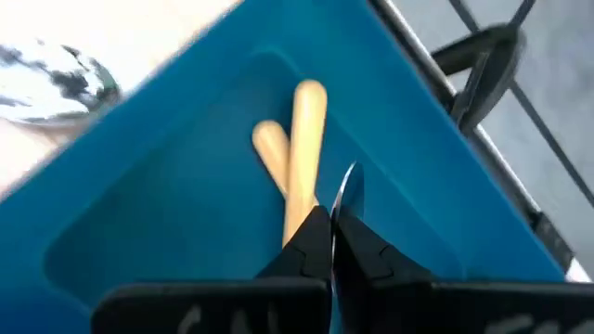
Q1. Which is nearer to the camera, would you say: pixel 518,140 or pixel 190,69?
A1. pixel 190,69

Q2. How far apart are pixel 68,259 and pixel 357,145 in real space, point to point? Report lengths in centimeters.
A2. 16.4cm

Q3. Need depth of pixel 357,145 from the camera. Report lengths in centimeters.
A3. 19.4cm

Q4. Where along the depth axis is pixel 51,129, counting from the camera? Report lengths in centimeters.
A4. 13.6cm

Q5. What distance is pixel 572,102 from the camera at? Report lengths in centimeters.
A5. 183.5cm

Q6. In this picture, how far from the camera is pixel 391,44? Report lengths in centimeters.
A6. 13.4cm

